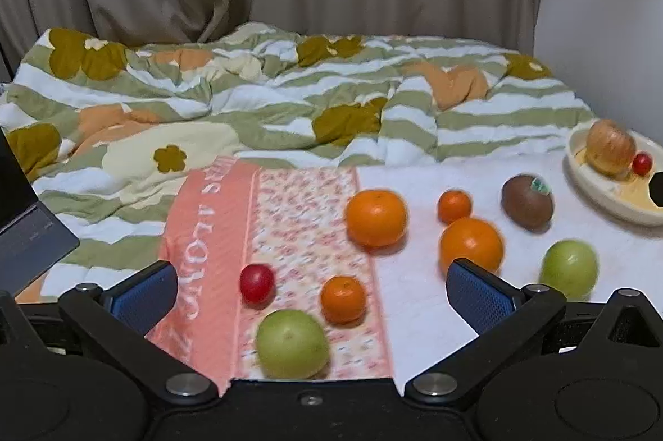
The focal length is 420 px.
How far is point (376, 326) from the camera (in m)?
0.310
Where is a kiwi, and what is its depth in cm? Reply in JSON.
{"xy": [528, 204], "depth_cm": 37.4}
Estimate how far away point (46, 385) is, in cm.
5.2
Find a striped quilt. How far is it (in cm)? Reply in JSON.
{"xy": [107, 125], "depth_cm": 87.7}
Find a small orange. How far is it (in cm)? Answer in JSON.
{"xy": [375, 212], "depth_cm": 36.2}
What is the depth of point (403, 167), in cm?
48.0
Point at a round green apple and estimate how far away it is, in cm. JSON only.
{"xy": [291, 341], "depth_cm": 25.6}
